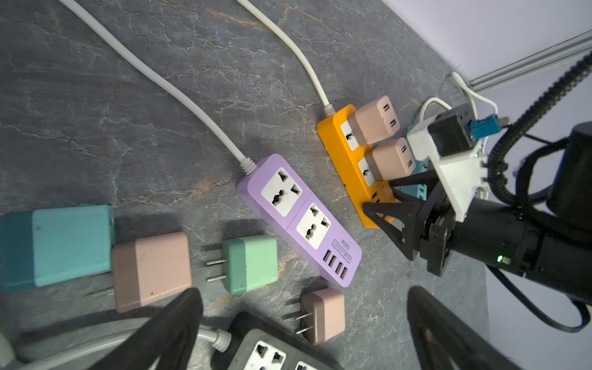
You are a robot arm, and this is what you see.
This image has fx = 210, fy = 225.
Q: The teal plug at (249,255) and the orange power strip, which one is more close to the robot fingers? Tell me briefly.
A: the teal plug
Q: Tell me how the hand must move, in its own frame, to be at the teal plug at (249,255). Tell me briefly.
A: It's 4.2 cm left, 4.9 cm down and 7.7 cm forward.
